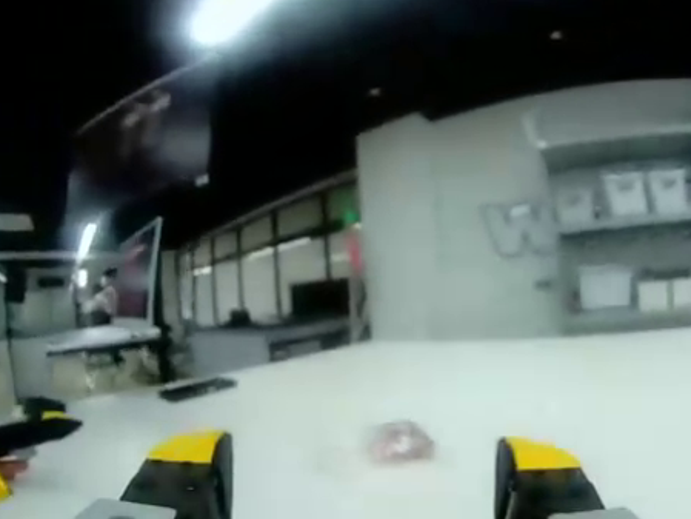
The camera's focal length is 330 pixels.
Could you estimate how far point 468,435 is from the camera? Report lengths in centimetres. Number only.
Answer: 32.3
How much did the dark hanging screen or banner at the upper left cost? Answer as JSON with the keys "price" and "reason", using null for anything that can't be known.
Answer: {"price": null, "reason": "The price can't be told from the photo."}
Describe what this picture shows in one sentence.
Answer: A blurry wide-angle view from between two black gripper fingers with yellow tips looks across a white tabletop with a small reddish, shiny item on it, toward a room with shelves of pale bins, a large letter W on a wall and a row of windows.
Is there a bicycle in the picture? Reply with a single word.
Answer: No
Can you tell how far point 328,26 is from the camera? Report lengths in centimetres. Number only.
Answer: 186.8
Can you estimate how far point 467,244 is from the point at 400,441? Report lengths in centimetres. Number only.
Answer: 254.9
Point 467,244 vs the point at 400,441: is the first one farther from the camera?
Answer: yes
